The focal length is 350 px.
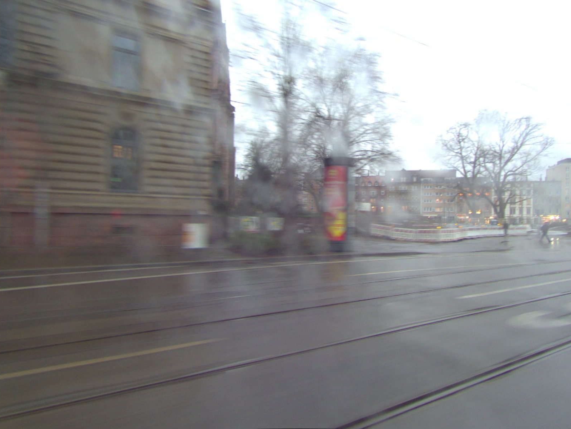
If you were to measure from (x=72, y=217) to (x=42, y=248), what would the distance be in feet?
5.51

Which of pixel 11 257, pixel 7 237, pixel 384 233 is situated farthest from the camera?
pixel 384 233

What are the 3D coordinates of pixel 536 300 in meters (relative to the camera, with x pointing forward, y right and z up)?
(6.67, 4.93, -1.61)

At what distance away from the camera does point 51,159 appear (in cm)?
1563

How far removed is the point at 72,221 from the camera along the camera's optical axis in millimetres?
15954

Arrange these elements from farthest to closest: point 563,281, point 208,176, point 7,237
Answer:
point 208,176 → point 7,237 → point 563,281

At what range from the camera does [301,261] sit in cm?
1491

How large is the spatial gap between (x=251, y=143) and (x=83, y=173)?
11.4 meters

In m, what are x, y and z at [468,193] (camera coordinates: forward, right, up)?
(61.17, 32.67, 3.51)

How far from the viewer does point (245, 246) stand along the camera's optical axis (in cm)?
1421

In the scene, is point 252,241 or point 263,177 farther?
point 263,177

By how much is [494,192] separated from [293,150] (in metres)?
61.6

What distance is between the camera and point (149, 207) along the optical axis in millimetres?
17590

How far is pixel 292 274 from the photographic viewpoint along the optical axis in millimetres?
14898

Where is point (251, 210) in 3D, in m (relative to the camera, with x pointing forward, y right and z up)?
(24.77, -2.39, 0.28)

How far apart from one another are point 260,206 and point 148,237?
30.2ft

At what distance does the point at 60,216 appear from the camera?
1576 centimetres

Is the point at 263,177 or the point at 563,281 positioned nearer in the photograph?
the point at 563,281

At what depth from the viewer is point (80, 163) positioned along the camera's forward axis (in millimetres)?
16211

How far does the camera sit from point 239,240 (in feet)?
50.6

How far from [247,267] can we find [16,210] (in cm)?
979

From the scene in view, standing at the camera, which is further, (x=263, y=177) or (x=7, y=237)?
(x=263, y=177)

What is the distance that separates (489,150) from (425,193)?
3388 centimetres
